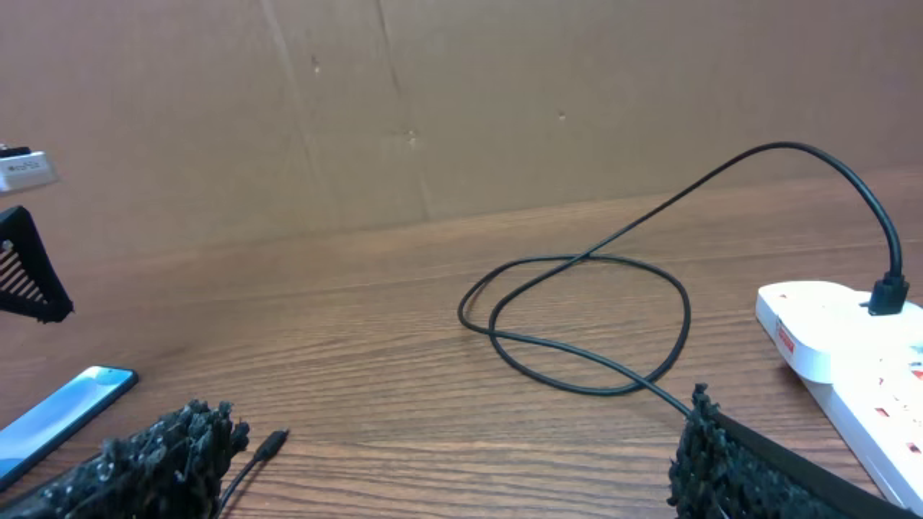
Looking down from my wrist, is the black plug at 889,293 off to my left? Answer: No
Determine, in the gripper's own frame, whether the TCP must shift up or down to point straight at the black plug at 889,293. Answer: Down
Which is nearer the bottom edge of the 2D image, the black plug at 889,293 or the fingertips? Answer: The fingertips
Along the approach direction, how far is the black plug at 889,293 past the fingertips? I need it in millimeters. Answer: 165 mm
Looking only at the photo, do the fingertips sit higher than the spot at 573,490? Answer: Yes
